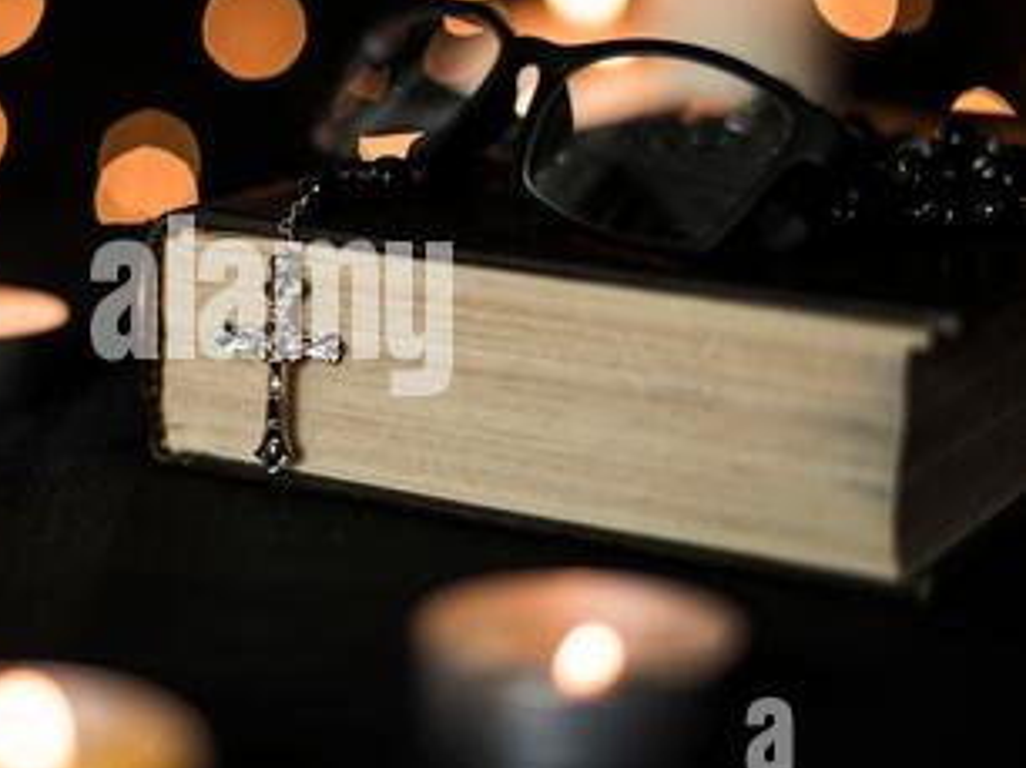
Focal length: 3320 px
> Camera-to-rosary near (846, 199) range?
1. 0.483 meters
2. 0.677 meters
2. 0.677 meters
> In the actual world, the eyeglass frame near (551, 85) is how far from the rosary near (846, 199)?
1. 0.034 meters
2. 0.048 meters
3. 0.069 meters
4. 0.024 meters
3. 0.069 meters
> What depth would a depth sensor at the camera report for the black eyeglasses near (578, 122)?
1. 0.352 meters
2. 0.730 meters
2. 0.730 meters
